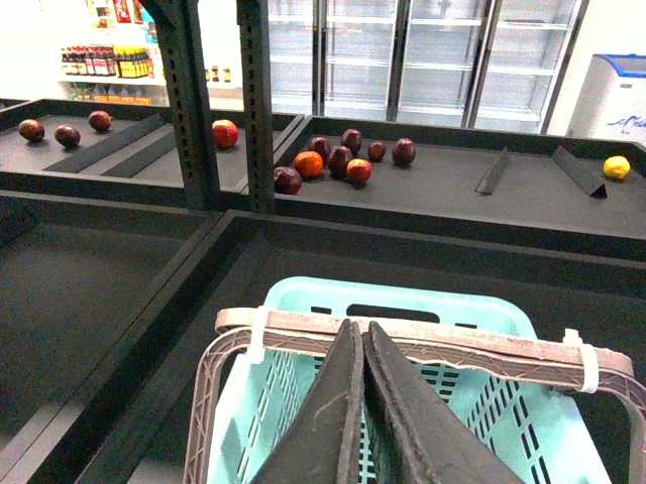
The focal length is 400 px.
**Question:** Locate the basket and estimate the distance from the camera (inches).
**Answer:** (404, 298), 18 in

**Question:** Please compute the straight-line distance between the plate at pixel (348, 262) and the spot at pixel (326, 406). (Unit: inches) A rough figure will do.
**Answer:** No plate in view, so I can't say.

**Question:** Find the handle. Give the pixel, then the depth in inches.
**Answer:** (485, 353), 10 in

